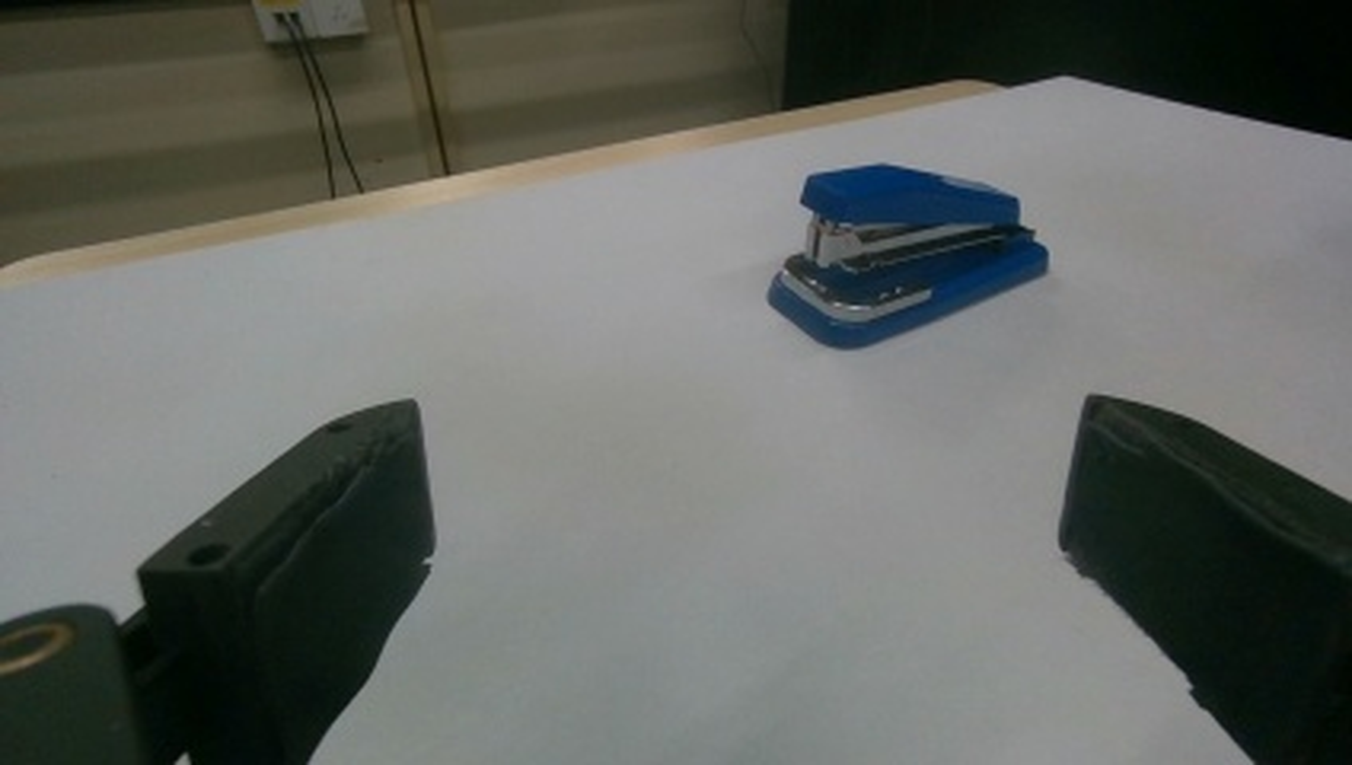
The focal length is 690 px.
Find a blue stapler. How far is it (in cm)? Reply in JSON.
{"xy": [923, 247], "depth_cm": 29.8}
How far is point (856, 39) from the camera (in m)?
1.269
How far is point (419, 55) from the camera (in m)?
1.316
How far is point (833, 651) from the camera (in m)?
0.173
